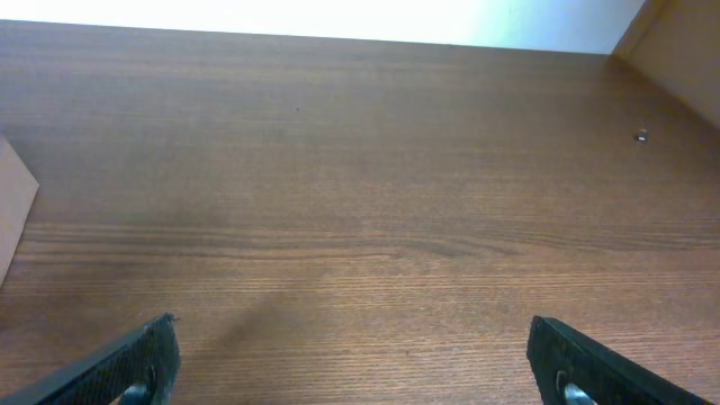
3D distance between the point at 407,172 and the point at 527,108 - 22.9 centimetres
distance from the point at 158,66 to the point at 568,198 - 49.7 centimetres
point-to-point distance the point at 221,187–the point at 89,147 - 13.9 centimetres
the point at 407,172 camera range - 35.5 centimetres
distance from camera to the point at 158,66 - 45.8 centimetres
camera proximity the point at 527,108 vs the point at 621,205 - The point at 621,205
the point at 568,198 z distance from camera - 35.0 centimetres
camera range to the point at 221,187 - 31.7 centimetres
